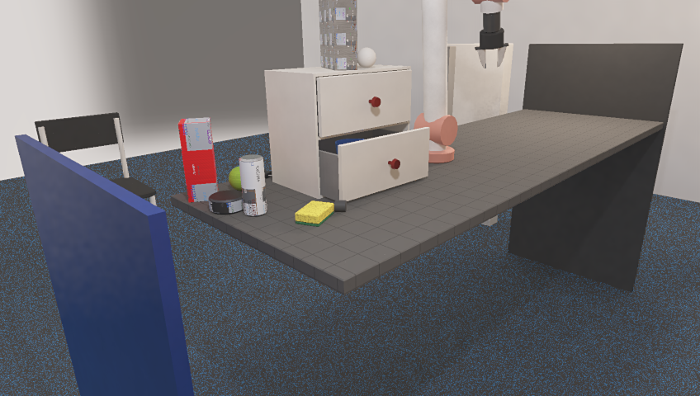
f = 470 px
Q: the depth at pixel 389,138 (mm)?
A: 1169 mm.
Q: i need the depth for the bulb at 366,57
Report lengths in mm.
A: I'd say 1207 mm.
Q: Out of pixel 252,252 and the sponge at 314,214, which one is the farther away?
A: Pixel 252,252, by depth.
Q: what is distance of the can at 226,202 to the camera
Report lengths in mm.
A: 1060 mm, roughly.
Q: Ranking pixel 254,263 and the box at 198,158 by distance from the camera, which comes out farther?
A: pixel 254,263
Q: How far would I have to move to get from pixel 380,105 to the sponge at 314,214 in a straight line (mm)?
A: Roughly 388 mm in a straight line.
